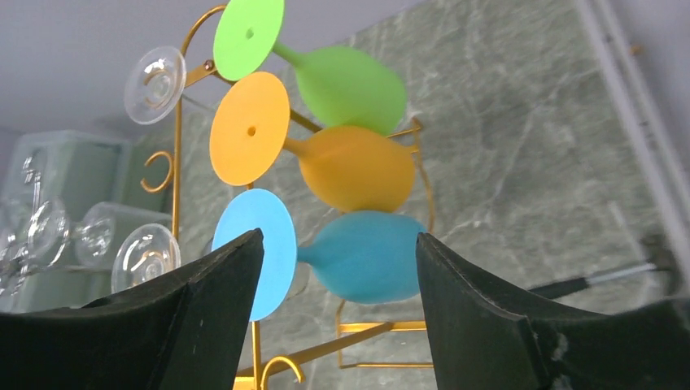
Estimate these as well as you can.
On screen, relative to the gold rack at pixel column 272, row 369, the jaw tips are higher.
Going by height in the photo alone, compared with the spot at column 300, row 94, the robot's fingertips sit lower.
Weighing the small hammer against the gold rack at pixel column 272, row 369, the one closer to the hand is the gold rack.
